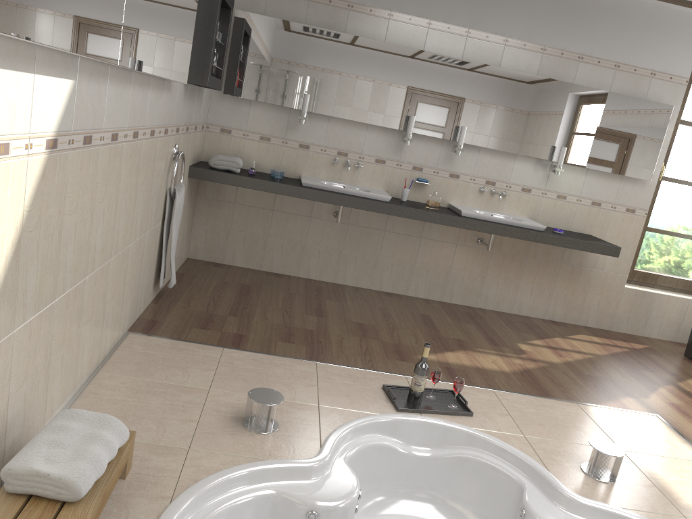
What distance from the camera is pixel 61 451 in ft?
5.58

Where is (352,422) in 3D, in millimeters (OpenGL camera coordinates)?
(28, -711, -2612)

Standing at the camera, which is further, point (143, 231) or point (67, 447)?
point (143, 231)

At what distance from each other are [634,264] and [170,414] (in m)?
4.31

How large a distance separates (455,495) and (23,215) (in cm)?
215

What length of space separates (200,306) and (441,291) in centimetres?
212

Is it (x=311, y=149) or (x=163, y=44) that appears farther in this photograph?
(x=311, y=149)

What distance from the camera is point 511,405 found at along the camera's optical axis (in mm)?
3189

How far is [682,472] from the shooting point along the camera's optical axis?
9.26ft

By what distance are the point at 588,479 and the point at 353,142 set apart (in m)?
2.95

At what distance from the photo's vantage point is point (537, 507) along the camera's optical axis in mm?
2376

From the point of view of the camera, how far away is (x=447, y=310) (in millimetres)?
4774

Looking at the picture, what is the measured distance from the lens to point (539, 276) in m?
5.02

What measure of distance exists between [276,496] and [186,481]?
1.08 feet

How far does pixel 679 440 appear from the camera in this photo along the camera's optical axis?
3168 millimetres

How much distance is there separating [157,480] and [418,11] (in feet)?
12.3

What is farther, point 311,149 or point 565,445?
point 311,149

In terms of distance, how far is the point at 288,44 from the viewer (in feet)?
14.4

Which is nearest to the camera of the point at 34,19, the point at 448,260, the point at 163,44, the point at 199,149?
the point at 34,19

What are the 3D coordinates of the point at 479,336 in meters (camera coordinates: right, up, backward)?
(0.95, -0.55, -4.28)

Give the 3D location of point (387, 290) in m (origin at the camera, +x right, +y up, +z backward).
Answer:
(0.34, -0.25, -4.95)

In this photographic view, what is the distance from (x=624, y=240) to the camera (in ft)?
16.4

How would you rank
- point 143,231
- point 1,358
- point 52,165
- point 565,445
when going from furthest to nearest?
point 143,231, point 565,445, point 52,165, point 1,358
